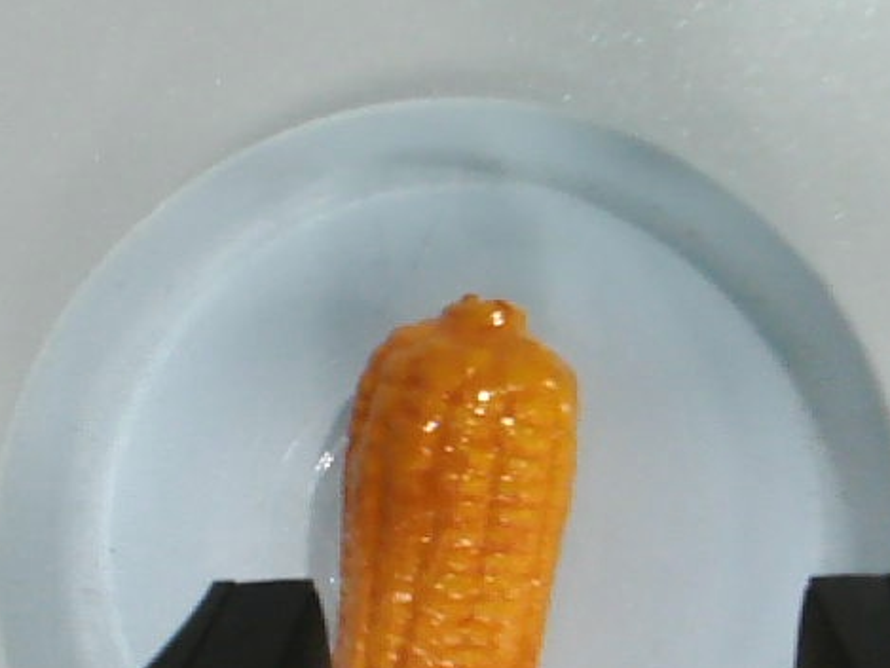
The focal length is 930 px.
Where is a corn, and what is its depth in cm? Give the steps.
Pixel: (460, 460)
Edge pixels: (344, 582), (549, 597)
Size in the image = √((549 - 344)² + (597 - 582)²) = 206 px
True size ≈ 3.5 cm
Depth = focal length × true size / size in the image = 930 × 3.5 / 206 = 15.8 cm
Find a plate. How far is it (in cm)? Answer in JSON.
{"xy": [173, 467], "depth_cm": 19.8}
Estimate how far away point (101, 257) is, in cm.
19.5
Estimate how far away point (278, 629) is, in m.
0.098
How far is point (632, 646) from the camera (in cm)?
20.4
